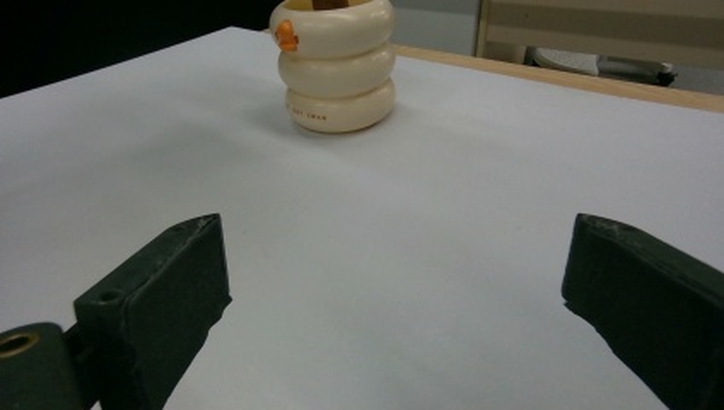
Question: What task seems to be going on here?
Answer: Possibly reaching for the cream container, though it's unclear

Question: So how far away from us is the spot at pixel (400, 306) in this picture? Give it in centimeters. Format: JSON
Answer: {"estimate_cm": 18.8}

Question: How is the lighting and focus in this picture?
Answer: The light is soft and fairly even over the table, though the image is slightly soft and grainy and the top left corner is very dark.

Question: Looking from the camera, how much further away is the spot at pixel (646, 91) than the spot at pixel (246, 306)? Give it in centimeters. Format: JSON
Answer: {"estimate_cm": 19.3}

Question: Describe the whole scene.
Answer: A white tabletop fills most of the view, with a cream, ring-shaped ribbed container bearing a small orange decoration near the top. Two dark gripper fingers reach in from the lower left and right, spread apart with nothing between them. Behind the table there is a dark area on the left and some blurry furniture on the right.

